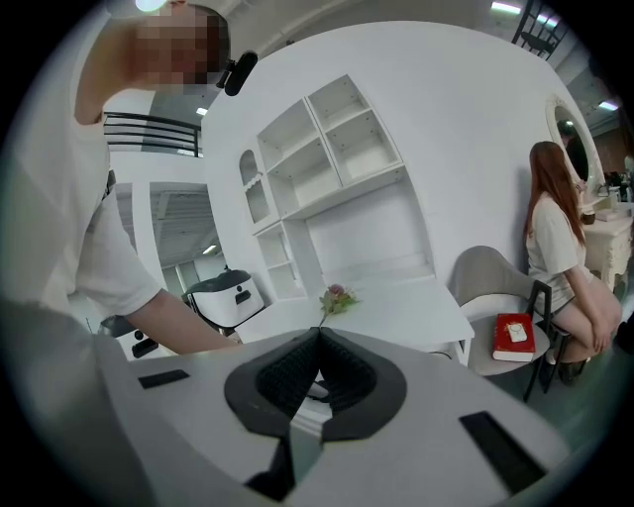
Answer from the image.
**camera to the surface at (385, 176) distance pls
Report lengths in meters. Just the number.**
0.623

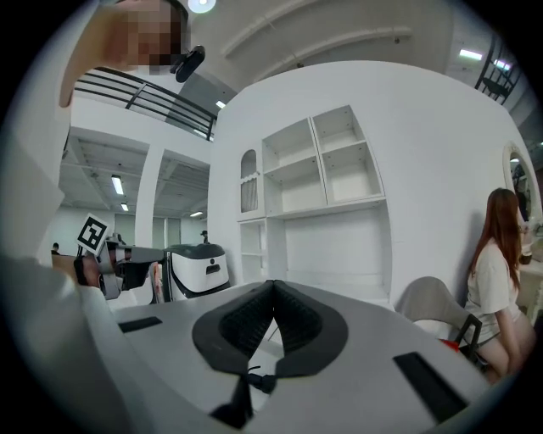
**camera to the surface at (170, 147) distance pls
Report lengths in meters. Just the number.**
1.485

